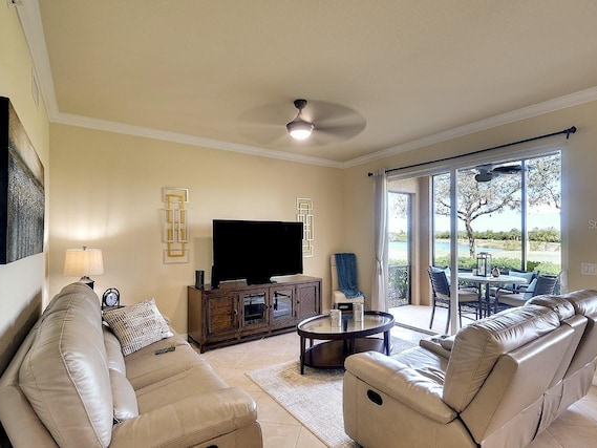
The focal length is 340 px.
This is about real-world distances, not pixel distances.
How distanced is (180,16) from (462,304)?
4.37 m

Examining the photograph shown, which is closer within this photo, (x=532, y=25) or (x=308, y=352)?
(x=532, y=25)

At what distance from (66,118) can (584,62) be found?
4.90 m

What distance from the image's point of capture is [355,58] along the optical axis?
8.29 ft

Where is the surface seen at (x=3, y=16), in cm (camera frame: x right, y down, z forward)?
(-136, -96, 156)

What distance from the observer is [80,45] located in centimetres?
238

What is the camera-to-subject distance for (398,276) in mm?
5579

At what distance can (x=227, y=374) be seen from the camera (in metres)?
3.38

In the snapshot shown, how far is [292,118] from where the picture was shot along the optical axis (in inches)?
146

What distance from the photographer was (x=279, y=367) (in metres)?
3.49

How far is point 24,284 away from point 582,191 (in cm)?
459

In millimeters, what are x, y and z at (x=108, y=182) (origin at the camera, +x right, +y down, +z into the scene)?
(-2216, -491, 3945)

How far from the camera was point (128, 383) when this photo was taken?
1908 millimetres

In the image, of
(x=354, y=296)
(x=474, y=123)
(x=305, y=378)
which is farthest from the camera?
(x=354, y=296)

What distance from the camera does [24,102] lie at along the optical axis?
214 centimetres

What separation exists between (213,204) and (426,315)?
372 centimetres

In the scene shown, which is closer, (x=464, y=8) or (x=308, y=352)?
(x=464, y=8)

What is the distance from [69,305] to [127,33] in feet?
5.78

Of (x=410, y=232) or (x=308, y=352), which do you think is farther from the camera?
(x=410, y=232)

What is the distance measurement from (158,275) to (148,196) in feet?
3.24

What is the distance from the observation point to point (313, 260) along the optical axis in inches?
222

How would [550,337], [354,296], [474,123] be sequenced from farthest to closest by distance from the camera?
[354,296] → [474,123] → [550,337]

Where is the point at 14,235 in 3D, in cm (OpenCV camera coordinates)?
(-134, 5, 159)
